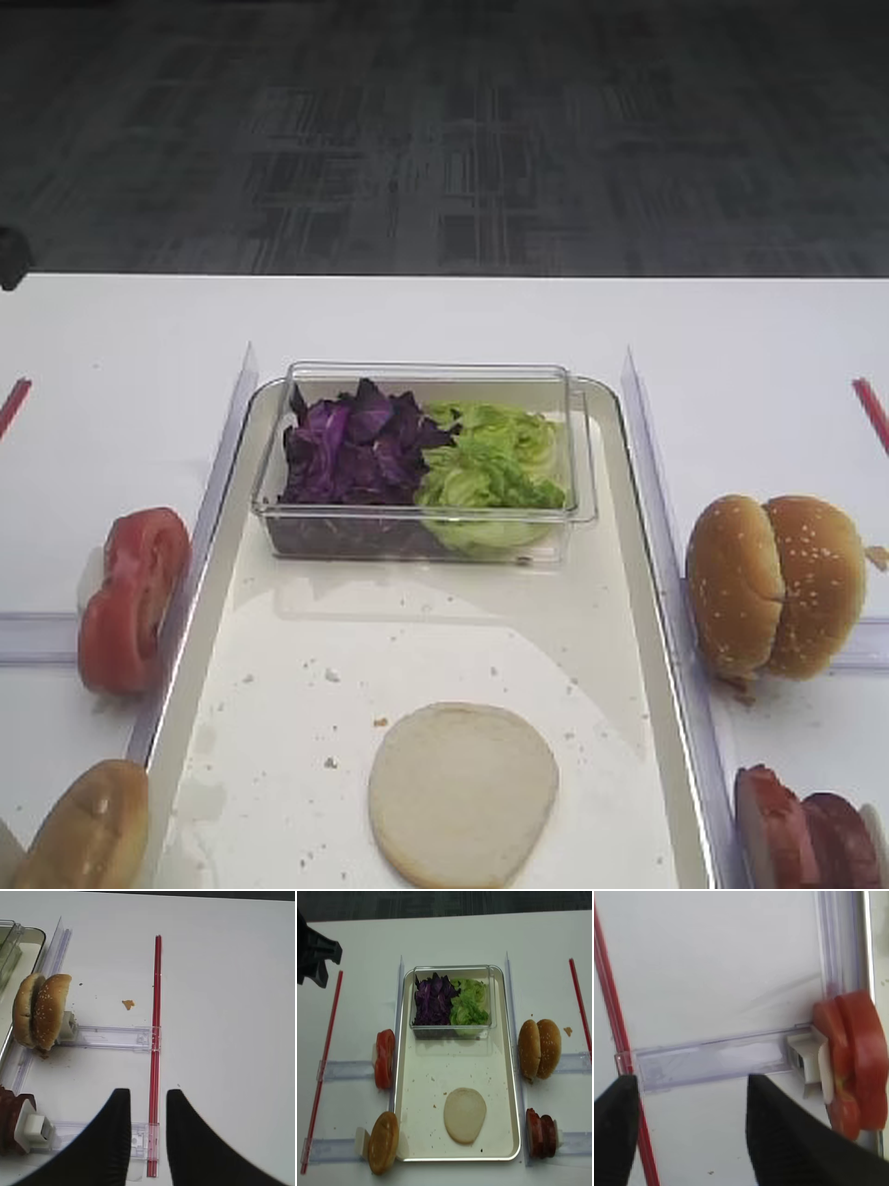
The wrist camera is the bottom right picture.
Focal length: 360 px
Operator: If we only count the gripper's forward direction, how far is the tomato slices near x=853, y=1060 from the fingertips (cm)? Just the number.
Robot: 8.1
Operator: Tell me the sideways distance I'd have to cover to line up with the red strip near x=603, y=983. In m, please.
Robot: 0.065 left
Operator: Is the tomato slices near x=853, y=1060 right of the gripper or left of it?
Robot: right
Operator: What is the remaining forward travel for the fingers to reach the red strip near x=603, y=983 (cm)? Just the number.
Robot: 15.9
